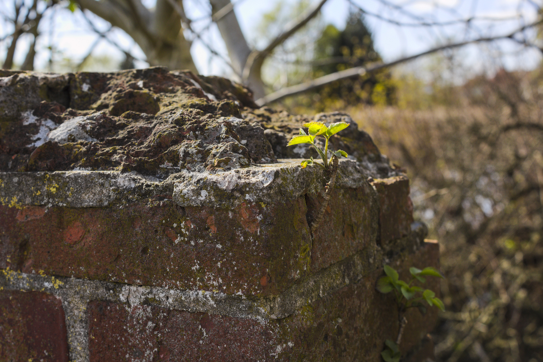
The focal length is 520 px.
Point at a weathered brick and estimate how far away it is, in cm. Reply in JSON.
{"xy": [344, 225], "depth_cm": 60.5}
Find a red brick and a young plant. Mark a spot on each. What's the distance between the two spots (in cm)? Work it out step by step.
Red brick: at (174, 336), depth ≈ 54.6 cm
Young plant: at (324, 155), depth ≈ 56.7 cm
Difference in the image plane ≈ 25.0 cm
Depth difference = 56.7 - 54.6 = 2.1 cm
Total distance = √(difference in the image plane² + depth difference²) = √(25.0² + 2.1²) = 25.1 cm
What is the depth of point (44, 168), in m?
0.611
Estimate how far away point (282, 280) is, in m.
0.516
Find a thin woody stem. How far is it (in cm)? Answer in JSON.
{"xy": [327, 193], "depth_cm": 54.8}
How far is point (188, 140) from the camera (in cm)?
58.6
